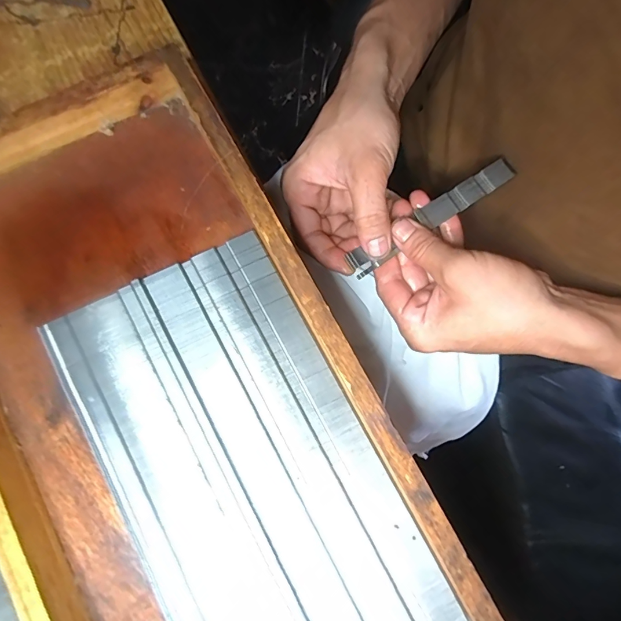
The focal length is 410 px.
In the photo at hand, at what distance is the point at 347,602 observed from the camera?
218 mm

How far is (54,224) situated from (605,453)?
2.442 feet

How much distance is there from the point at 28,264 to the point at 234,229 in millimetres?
126

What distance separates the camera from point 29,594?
0.627 ft

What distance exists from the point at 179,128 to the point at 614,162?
26.5 centimetres

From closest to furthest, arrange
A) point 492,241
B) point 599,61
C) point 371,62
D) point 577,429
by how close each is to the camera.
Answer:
point 599,61, point 371,62, point 492,241, point 577,429

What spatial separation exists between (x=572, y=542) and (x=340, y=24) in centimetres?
134.3

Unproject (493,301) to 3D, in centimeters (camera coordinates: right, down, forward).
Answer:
(11.1, -0.5, 24.6)

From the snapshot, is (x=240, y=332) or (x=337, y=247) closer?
(x=240, y=332)

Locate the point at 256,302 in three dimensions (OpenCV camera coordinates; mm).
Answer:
(-32, -5, 245)

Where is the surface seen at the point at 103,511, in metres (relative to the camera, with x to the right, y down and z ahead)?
(-0.114, 0.110, 0.224)

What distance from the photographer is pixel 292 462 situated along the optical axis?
0.23 meters

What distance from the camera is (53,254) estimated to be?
24.8cm

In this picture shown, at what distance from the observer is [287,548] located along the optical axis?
0.22 meters

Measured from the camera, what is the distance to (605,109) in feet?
0.75

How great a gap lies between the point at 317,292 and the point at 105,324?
0.420 ft

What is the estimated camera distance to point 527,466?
62.1cm

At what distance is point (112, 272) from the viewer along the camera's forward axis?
247 millimetres

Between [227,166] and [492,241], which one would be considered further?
[492,241]

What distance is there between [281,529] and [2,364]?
0.18 meters

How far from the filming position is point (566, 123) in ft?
0.83

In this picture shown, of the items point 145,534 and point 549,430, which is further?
point 549,430

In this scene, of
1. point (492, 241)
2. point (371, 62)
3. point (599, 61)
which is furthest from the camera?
point (492, 241)
